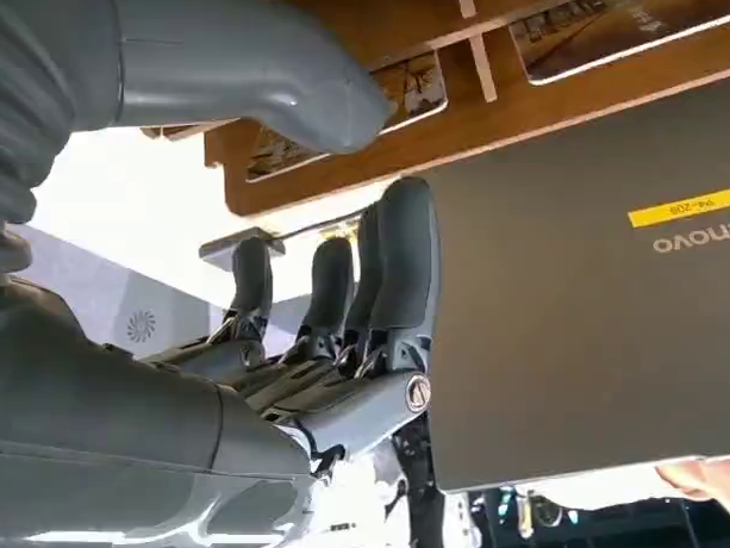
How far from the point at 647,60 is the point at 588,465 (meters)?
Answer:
roughly 0.193 m
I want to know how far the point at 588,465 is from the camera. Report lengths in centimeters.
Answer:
roughly 25.3 cm
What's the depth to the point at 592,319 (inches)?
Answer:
roughly 11.6 in
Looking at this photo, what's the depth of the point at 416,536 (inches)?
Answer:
roughly 71.7 in
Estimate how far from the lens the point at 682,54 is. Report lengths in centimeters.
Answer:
roughly 14.4 cm
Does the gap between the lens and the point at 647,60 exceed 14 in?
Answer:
no
